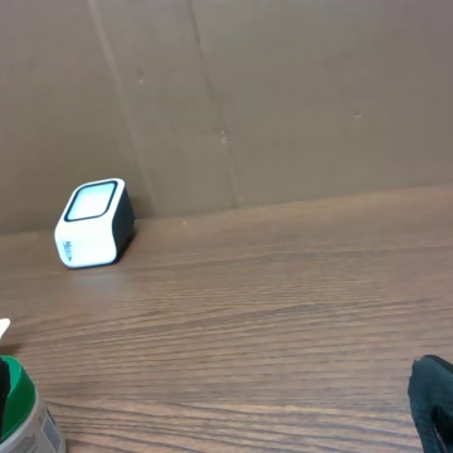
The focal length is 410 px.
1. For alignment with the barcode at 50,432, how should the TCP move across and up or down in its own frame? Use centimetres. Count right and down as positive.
[-12, 18]
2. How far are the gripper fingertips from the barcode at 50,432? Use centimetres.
25
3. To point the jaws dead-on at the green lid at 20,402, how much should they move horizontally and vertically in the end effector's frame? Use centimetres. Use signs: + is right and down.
[-13, 14]
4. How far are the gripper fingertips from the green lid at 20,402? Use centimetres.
23
